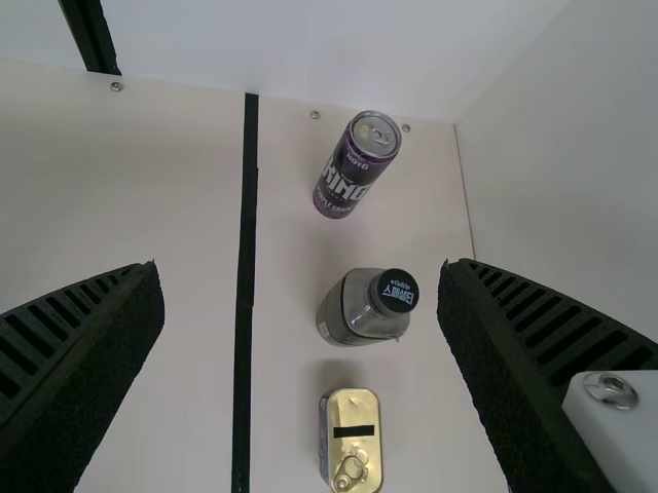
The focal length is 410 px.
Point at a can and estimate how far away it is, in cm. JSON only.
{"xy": [368, 144], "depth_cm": 39.2}
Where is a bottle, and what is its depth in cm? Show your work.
Pixel: (368, 305)
Edge pixels: (367, 268), (367, 343)
Apparent size = 343 - 268 = 75 px
Actual size ≈ 6.9 cm
Distance = focal length · actual size / apparent size = 410 · 6.9 / 75 = 37.7 cm
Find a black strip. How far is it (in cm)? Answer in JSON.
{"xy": [83, 14], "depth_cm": 43.0}
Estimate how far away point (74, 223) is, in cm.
43.7
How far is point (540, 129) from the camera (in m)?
0.466
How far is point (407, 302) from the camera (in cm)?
33.2
